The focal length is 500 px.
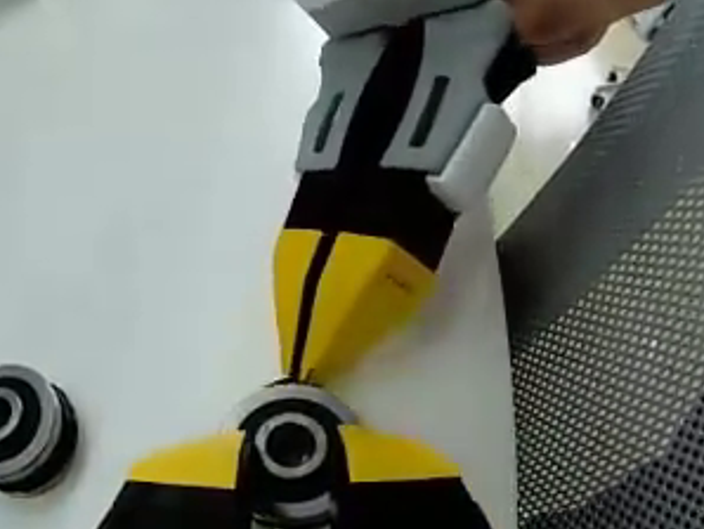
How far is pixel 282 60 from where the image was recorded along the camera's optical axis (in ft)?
1.075

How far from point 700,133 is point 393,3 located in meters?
0.117

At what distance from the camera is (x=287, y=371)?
0.489 ft

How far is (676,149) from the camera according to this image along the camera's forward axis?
0.146 meters

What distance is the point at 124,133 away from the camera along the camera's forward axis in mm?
260

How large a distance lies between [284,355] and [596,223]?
0.416ft

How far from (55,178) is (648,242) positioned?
27.9cm

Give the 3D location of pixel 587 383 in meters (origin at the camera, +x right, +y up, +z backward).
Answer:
(0.087, -0.046, -0.167)

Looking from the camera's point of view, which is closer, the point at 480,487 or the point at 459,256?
the point at 480,487

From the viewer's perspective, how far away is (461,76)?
0.459 ft

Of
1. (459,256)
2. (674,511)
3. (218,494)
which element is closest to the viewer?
(218,494)

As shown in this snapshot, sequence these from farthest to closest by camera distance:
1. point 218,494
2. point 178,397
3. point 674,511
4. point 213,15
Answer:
point 213,15 → point 178,397 → point 674,511 → point 218,494

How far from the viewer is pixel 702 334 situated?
0.128 m

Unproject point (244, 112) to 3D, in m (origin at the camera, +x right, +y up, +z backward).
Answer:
(-0.062, 0.088, -0.277)

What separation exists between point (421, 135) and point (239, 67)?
0.226m

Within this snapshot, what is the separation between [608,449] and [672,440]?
0.025 meters

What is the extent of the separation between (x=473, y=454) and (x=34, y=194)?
237 mm

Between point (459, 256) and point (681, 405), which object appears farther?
point (459, 256)

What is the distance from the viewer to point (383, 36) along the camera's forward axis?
0.561 ft

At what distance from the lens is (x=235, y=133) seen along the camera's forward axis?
0.261 meters

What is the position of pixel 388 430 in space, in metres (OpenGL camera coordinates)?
(0.012, -0.053, -0.151)

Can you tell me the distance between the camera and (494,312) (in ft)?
0.605

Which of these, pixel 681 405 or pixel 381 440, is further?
pixel 681 405
